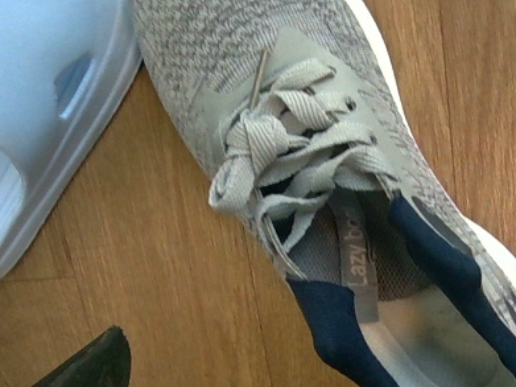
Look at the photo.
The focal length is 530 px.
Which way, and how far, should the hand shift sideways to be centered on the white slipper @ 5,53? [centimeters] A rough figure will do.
13 cm left.
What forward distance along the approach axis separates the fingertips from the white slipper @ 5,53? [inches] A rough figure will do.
Roughly 6 in.
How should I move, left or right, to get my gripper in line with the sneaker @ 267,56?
Left.
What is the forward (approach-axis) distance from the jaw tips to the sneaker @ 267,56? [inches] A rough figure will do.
Roughly 4 in.
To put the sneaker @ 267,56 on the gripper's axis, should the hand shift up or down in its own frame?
Up.
